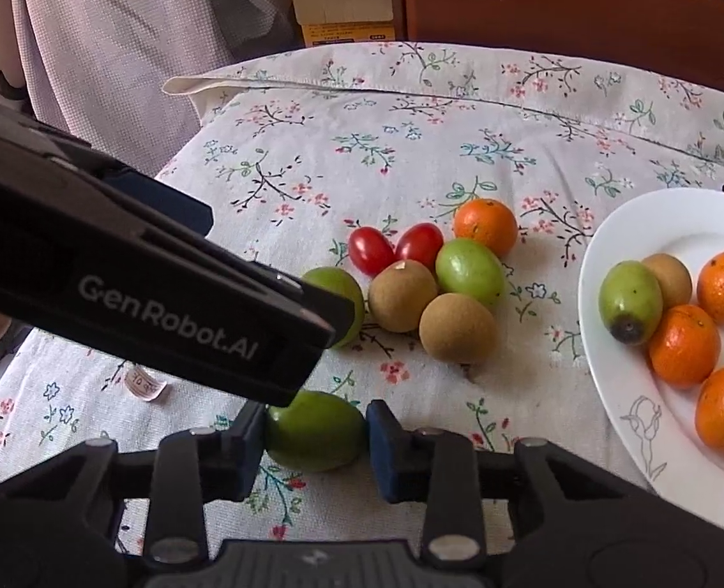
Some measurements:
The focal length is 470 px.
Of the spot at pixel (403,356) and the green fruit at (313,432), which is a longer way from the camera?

spot at pixel (403,356)

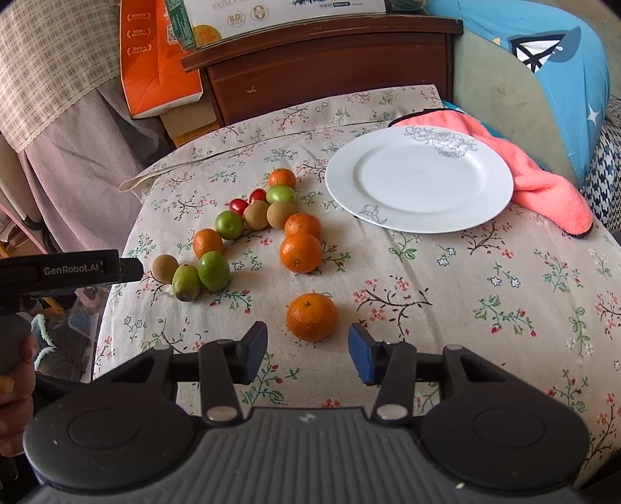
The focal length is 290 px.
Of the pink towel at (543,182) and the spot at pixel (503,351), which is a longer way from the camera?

pink towel at (543,182)

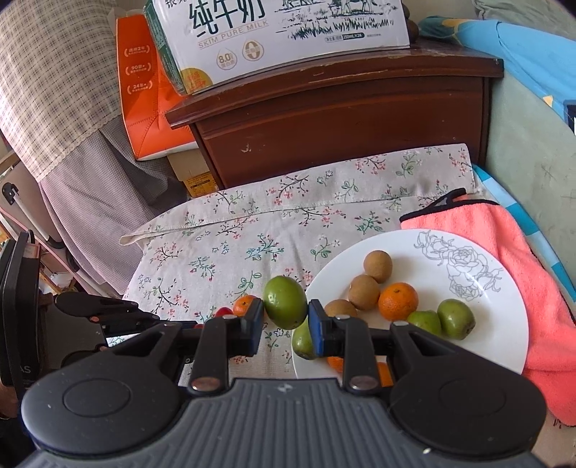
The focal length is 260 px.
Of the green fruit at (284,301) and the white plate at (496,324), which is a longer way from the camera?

white plate

